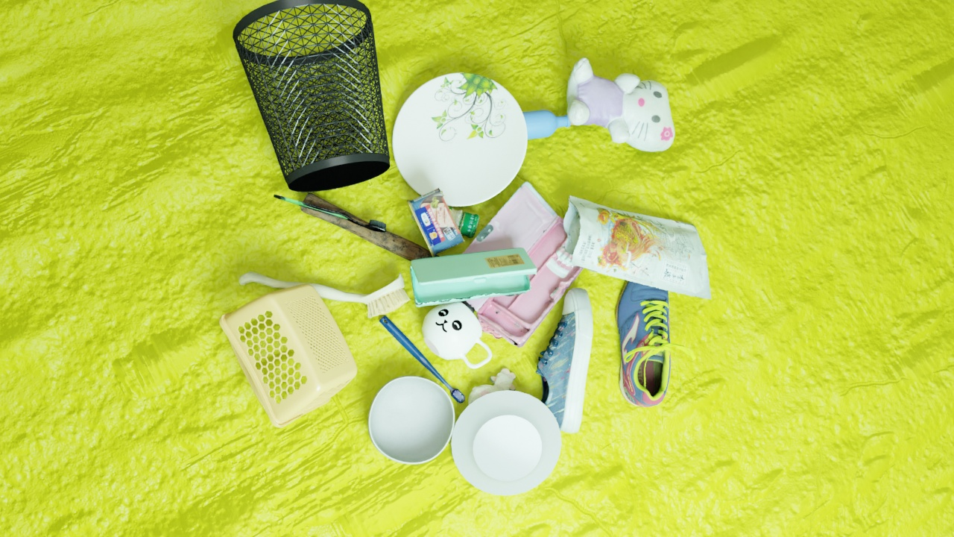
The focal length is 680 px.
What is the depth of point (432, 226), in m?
1.07
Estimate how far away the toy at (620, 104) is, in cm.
119.2
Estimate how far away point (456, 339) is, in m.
1.04
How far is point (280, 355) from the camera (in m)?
0.97
